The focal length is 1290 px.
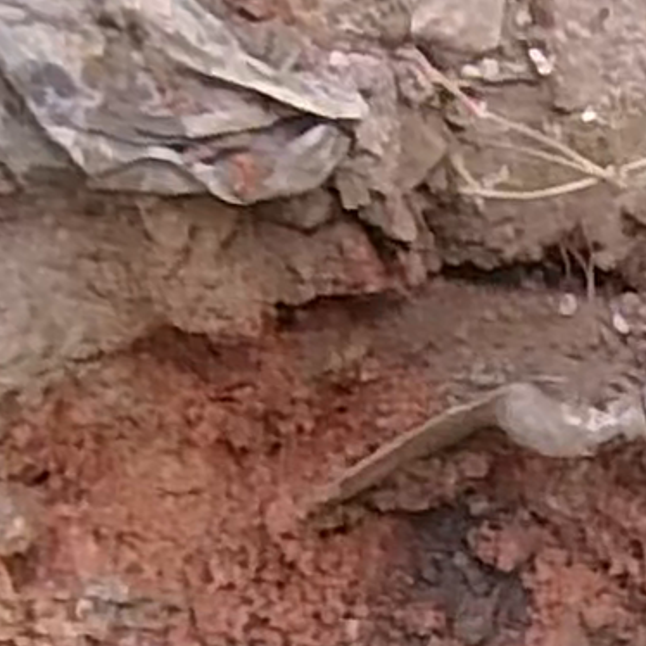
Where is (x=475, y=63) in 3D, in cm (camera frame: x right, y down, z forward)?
(6.2, -10.3, 53.1)

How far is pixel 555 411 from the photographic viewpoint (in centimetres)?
57.1

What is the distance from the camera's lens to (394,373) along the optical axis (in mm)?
623

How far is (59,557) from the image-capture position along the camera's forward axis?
0.597m

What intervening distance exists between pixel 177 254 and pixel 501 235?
156 mm

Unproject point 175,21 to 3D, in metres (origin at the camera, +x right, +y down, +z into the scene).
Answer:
(-0.047, -0.098, 0.452)

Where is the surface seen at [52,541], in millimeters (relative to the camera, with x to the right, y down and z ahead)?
(-121, 99, 593)

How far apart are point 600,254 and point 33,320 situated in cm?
24.6

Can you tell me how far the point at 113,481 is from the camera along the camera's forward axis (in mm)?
600

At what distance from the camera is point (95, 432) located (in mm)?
564

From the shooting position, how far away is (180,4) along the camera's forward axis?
1.482 ft

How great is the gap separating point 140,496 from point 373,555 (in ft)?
0.386

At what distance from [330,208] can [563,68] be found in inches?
4.69

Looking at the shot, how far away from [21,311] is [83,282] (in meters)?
0.025

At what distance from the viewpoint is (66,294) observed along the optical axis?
51.3 centimetres

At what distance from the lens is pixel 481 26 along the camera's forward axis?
1.705 ft

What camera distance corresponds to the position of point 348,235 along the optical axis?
0.514 m
